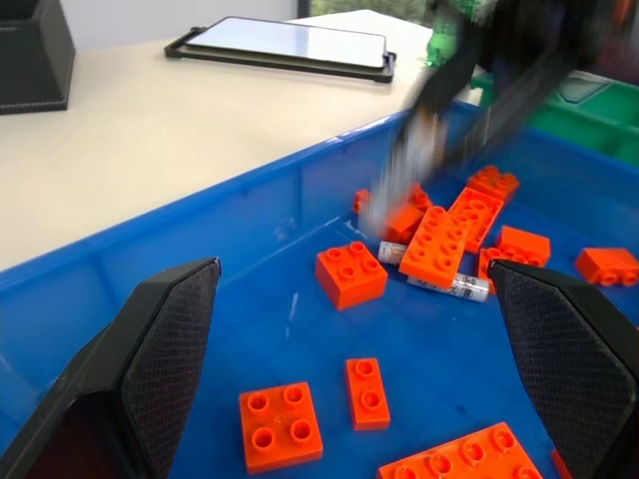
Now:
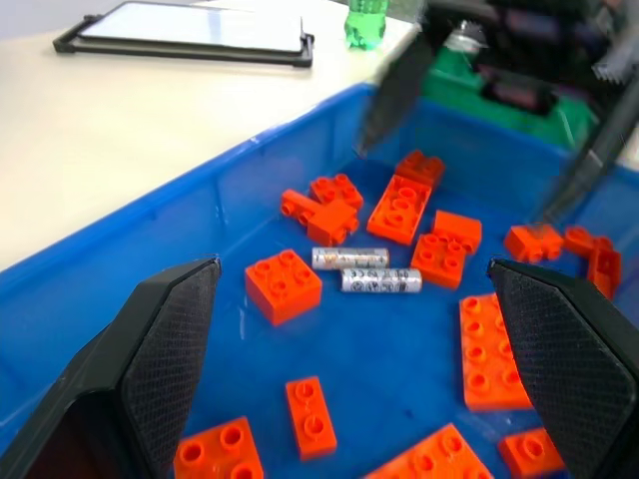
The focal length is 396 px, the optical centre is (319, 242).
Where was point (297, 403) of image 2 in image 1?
[355, 378]
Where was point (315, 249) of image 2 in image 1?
[382, 243]
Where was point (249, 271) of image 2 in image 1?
[320, 256]
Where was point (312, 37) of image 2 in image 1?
[394, 55]
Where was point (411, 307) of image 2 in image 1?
[473, 311]
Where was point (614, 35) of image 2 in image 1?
out of view
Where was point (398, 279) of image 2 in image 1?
[464, 285]
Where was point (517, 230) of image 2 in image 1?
[590, 251]
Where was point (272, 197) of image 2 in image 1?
[348, 194]
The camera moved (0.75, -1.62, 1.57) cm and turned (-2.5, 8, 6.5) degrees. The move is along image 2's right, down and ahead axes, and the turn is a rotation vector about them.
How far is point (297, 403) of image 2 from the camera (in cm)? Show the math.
In image 1: (355, 378)
Lens distortion: small
Corrected for the turn = (355, 378) rotated by (2.5, -8, -6.5) degrees = (313, 357)
Parallax in y = 357 - 403 = -46 px
Pixels from centre = 357 - 242 = 115 px
Depth = (focal length * move down - pixels from centre * move ahead) / parallax = (396 * (-1.62) - 115 * 1.57) / (-46) = (-641.52 - 180.55) / (-46) = -822.07 / (-46) = 17.9 cm
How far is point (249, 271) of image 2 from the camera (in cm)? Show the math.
In image 1: (320, 256)
Lens distortion: small
Corrected for the turn = (320, 256) rotated by (2.5, -8, -6.5) degrees = (265, 242)
Parallax in y = 242 - 271 = -29 px
Pixels from centre = 242 - 242 = 0 px
Depth = (focal length * move down - pixels from centre * move ahead) / parallax = (396 * (-1.62) - 0 * 1.57) / (-29) = (-641.52 - 0) / (-29) = -641.52 / (-29) = 22.1 cm
